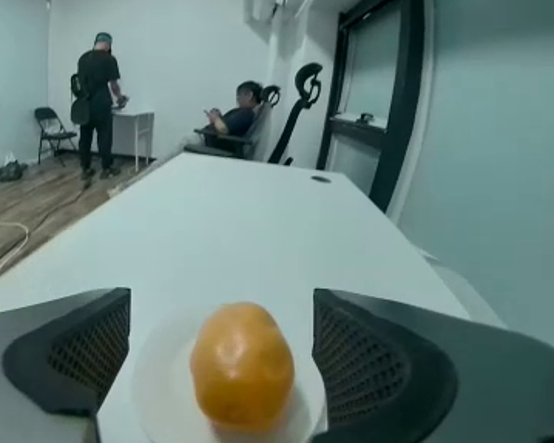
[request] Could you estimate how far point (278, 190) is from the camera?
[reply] Roughly 0.62 meters.
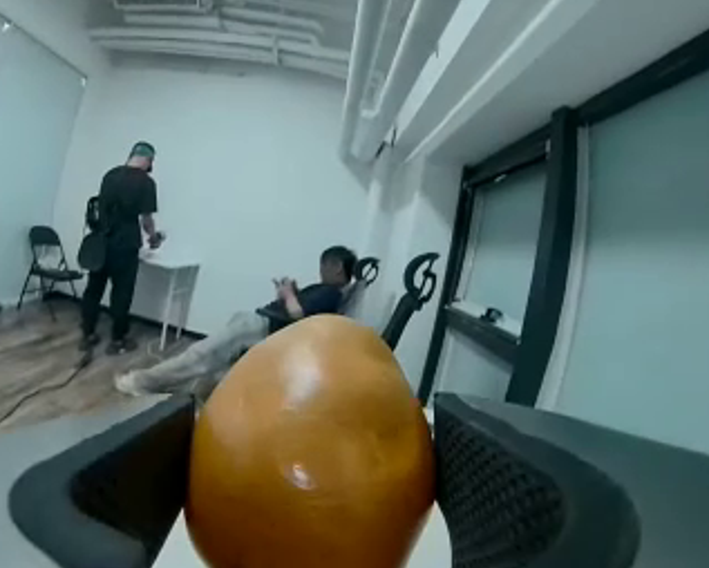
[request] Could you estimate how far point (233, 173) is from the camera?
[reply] Roughly 2.92 meters.
